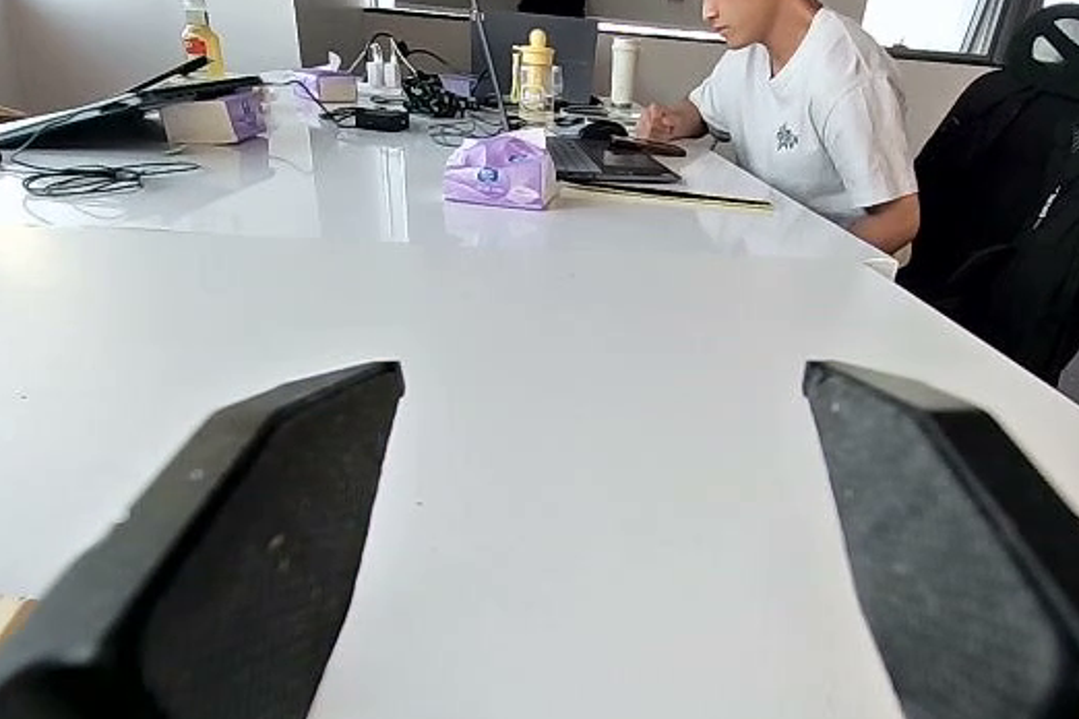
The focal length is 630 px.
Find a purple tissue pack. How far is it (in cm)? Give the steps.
Pixel: (505, 170)
Opposite edges: (447, 163), (554, 175)
Size in pixels = sqrt((554 - 447)**2 + (175 - 163)**2) = 108 px
True size ~ 10.7 cm
Depth = focal length * true size / size in pixels = 630 * 10.7 / 108 = 62.4 cm
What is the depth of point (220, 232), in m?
0.485
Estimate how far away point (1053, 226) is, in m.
0.970
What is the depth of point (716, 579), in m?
0.225
